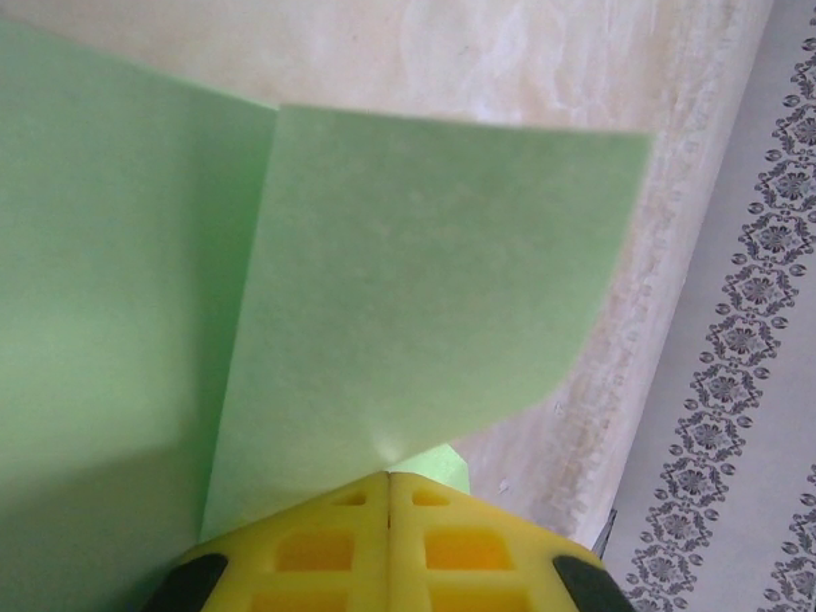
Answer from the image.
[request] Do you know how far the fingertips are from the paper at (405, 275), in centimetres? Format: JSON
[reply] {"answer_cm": 4.6}
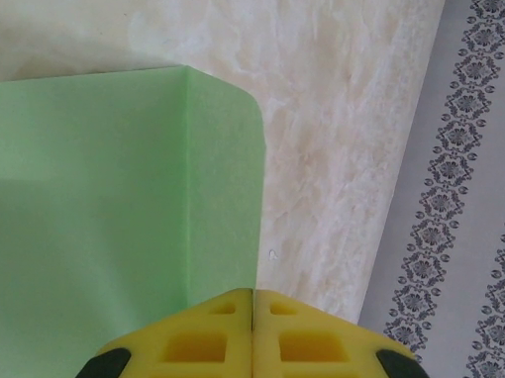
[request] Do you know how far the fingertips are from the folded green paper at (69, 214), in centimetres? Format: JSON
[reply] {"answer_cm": 6.1}
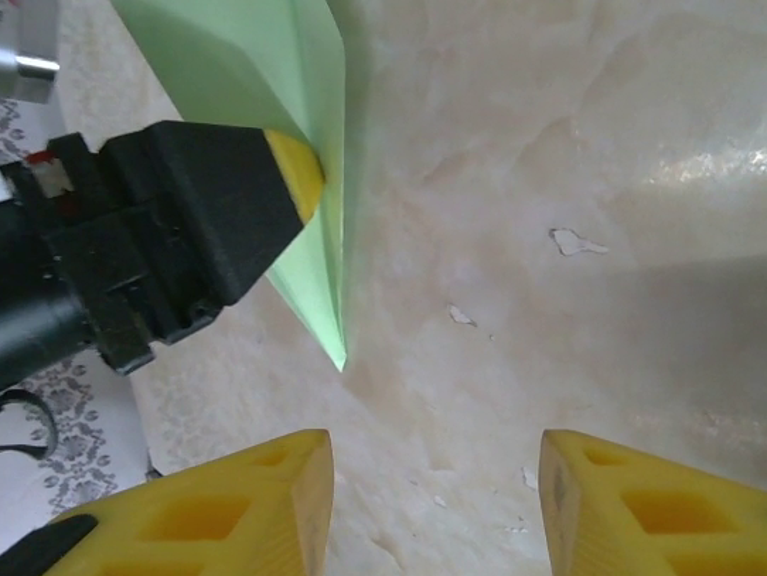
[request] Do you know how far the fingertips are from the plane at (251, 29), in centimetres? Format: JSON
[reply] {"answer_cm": 17.5}
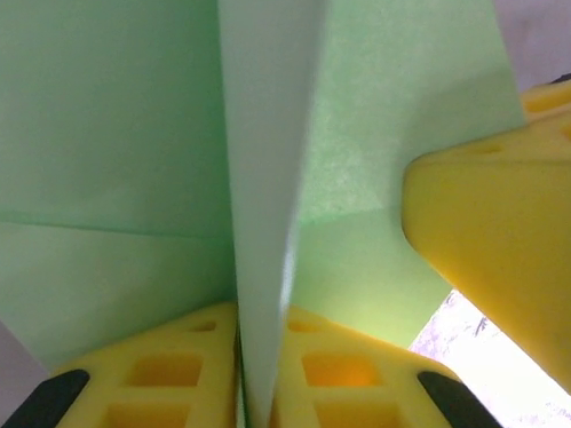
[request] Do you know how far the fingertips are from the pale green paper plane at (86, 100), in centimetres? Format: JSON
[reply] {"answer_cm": 5.6}
